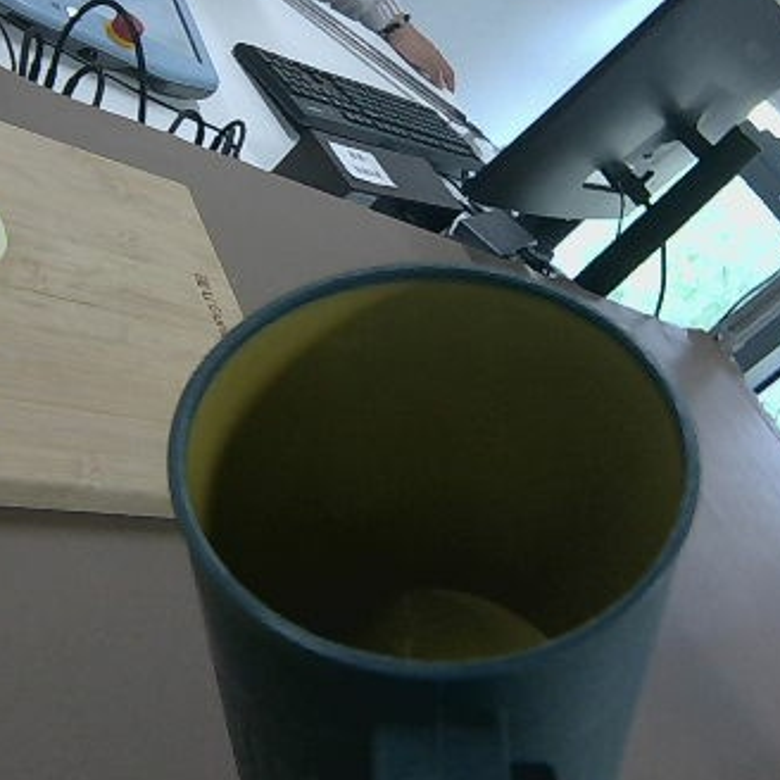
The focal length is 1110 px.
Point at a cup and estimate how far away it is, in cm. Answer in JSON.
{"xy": [433, 472], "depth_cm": 20.4}
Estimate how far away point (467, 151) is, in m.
1.56
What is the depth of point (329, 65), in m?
1.51
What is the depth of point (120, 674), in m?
0.42
